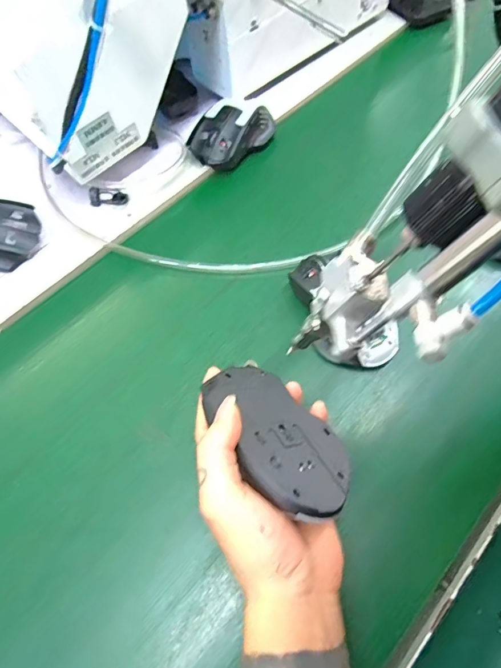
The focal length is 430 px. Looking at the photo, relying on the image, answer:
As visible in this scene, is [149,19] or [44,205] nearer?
[149,19]

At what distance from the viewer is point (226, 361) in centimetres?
38.5

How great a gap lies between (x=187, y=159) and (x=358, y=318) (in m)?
0.36

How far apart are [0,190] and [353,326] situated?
0.46 meters

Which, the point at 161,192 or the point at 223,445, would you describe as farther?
the point at 161,192

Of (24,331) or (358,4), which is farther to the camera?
(358,4)

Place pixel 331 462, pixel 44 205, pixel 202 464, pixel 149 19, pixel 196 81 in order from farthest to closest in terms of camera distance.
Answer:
pixel 196 81 → pixel 44 205 → pixel 149 19 → pixel 331 462 → pixel 202 464

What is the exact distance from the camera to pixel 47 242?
0.44m

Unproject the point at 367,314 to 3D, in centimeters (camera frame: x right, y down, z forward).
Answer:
(5.4, -0.9, 19.8)

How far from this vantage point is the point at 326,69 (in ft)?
2.18

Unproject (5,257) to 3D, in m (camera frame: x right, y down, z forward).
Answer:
(-0.242, -0.075, 0.419)

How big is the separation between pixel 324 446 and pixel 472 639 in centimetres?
14.8

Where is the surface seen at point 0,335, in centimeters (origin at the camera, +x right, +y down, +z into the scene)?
(-23.4, 0.1, 39.8)

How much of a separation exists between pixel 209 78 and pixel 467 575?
0.56m

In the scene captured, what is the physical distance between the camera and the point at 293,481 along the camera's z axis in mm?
236

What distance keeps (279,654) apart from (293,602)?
2.3 centimetres

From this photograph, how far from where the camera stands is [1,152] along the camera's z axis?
0.51 m

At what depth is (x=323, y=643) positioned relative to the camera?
0.22 meters

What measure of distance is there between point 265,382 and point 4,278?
0.985 ft

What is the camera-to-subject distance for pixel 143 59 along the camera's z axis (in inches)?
16.14

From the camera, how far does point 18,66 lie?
20.12 inches

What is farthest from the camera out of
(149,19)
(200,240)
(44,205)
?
(200,240)

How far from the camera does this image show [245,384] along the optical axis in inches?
11.19
